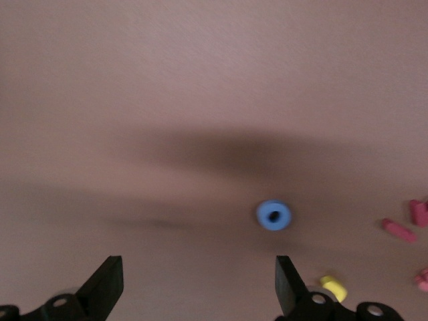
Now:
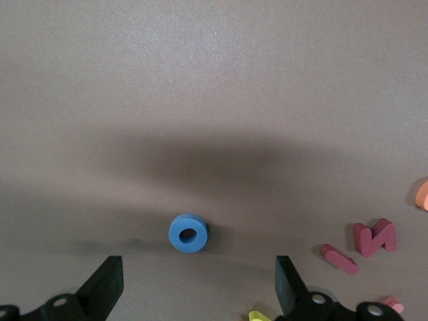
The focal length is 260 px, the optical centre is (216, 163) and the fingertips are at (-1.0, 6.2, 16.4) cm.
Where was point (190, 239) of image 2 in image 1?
[276, 219]
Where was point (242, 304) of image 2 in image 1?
[316, 270]
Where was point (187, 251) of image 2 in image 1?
[274, 228]
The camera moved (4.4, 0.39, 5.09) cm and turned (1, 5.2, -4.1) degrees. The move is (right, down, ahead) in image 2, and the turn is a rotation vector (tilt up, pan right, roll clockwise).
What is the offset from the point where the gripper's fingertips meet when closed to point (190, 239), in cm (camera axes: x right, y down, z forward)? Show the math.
Same point in image 1: (276, 219)
Lens distortion: small
With the camera's turn undone = (276, 219) rotated by (-1, -5.2, 4.1) degrees = (248, 226)
Parallax in x = 248 − 190 = 58 px
Pixels from centre = 248 − 216 = 32 px
Depth = (focal length × move right − pixels from centre × move ahead) ÷ parallax = (260 × 4.4 − 32 × 5.09) ÷ 58 = (1144 − 162.88) ÷ 58 = 981.12 ÷ 58 = 16.9 cm
Right of the camera = (x − centre x) × depth ÷ focal length = (190 − 216) × 16.9 ÷ 260 = -1.7 cm
Down from the camera = (y − centre y) × depth ÷ focal length = (239 − 163) × 16.9 ÷ 260 = 4.9 cm
Offset = (right, down, depth) − fingertips = (-1.7, 4.9, 16.9) − (-1.0, 6.2, 16.4) = (-0.7, -1.3, 0.5) cm
Between the fingers? maybe
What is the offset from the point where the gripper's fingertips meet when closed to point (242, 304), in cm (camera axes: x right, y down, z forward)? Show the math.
Same point in image 1: (316, 270)
Lens distortion: small
With the camera's turn undone = (316, 270) rotated by (-1, -5.2, 4.1) degrees = (283, 278)
Parallax in x = 283 − 242 = 41 px
Pixels from centre = 283 − 216 = 67 px
Depth = (focal length × move right − pixels from centre × move ahead) ÷ parallax = (260 × 4.4 − 67 × 5.09) ÷ 41 = (1144 − 341.03) ÷ 41 = 802.97 ÷ 41 = 19.6 cm
Right of the camera = (x − centre x) × depth ÷ focal length = (242 − 216) × 19.6 ÷ 260 = 2.0 cm
Down from the camera = (y − centre y) × depth ÷ focal length = (304 − 163) × 19.6 ÷ 260 = 10.6 cm
Offset = (right, down, depth) − fingertips = (2.0, 10.6, 19.6) − (-1.0, 6.2, 16.4) = (3.0, 4.4, 3.2) cm
Between the fingers? no
